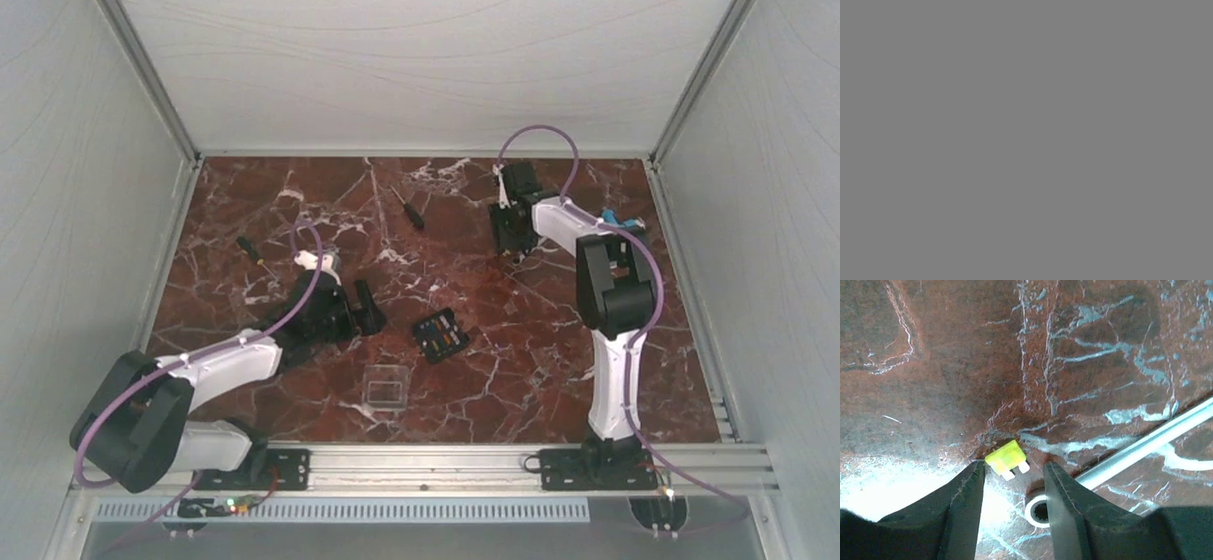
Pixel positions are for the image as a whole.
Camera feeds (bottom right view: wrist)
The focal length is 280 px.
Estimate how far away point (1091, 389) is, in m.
0.135
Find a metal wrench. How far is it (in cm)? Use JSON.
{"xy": [1142, 446], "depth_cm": 14.3}
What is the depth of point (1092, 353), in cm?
12.8
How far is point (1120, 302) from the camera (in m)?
0.120
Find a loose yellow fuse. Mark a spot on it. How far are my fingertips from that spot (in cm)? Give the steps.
Where the fingertips would meet: pixel (1005, 465), depth: about 14.9 cm
Loose yellow fuse: pixel (1006, 458), depth: about 14.3 cm
Ahead = object depth - fingertip depth = 14.3 - 14.9 = -0.6 cm
Right of the fingertips: about 0.0 cm
Down from the fingertips: about -0.4 cm
Straight-line distance = sqrt(ahead^2 + right^2 + down^2) = sqrt((-0.6)^2 + 0.0^2 + (-0.4)^2) = 0.7 cm
